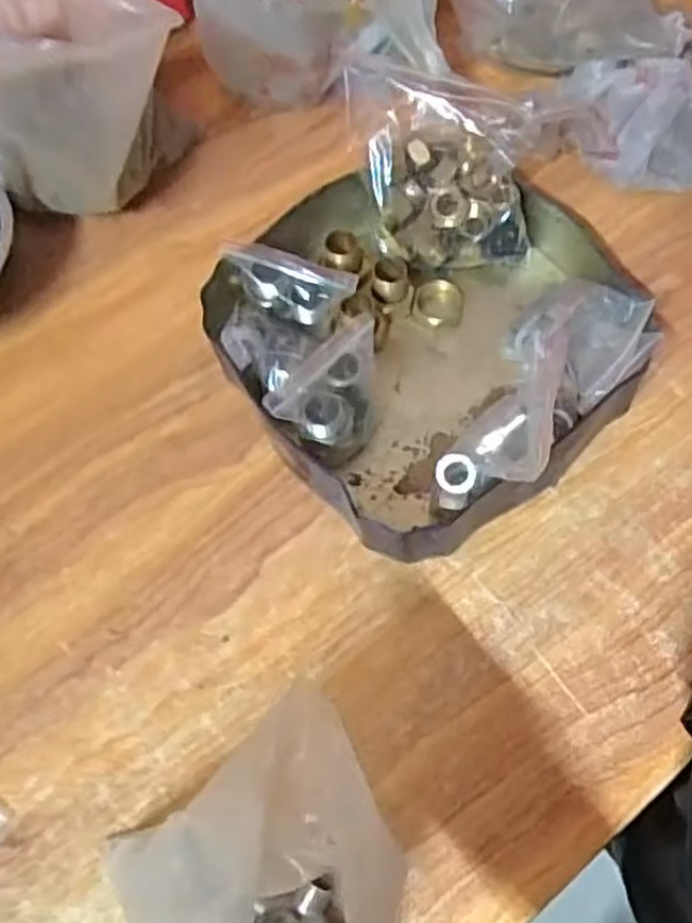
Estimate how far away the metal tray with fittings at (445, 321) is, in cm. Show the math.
Edge pixels: (277, 451), (596, 231)
Actual size ≈ 27.0 cm
Size in the image = sqrt((596 - 277)^2 + (451 - 231)^2) = 388 px
Focal length ≈ 780 px
Depth = focal length * actual size / size in the image = 780 * 27.0 / 388 = 54.3 cm
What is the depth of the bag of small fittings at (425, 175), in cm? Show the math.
Edge pixels: (432, 72), (432, 270)
Actual size ≈ 14.2 cm
Size in the image = 270 - 72 = 198 px
Depth = focal length * actual size / size in the image = 780 * 14.2 / 198 = 55.9 cm
